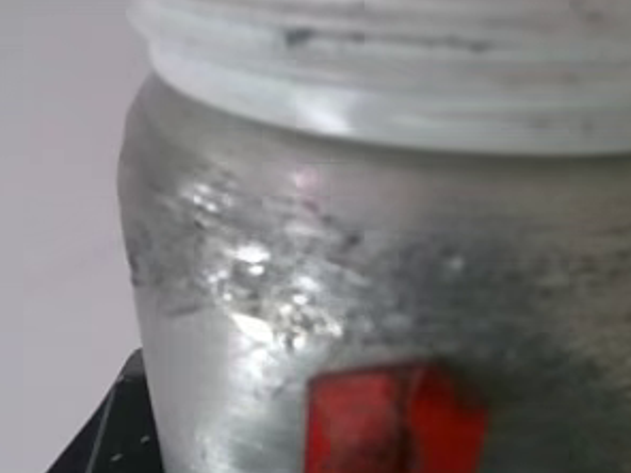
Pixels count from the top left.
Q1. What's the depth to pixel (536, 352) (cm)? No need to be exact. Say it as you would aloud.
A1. Five centimetres.

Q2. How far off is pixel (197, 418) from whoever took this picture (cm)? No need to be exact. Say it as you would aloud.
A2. Six centimetres.

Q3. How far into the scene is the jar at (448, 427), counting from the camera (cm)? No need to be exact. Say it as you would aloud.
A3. Five centimetres.

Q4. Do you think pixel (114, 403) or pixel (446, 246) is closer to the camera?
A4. Pixel (446, 246).

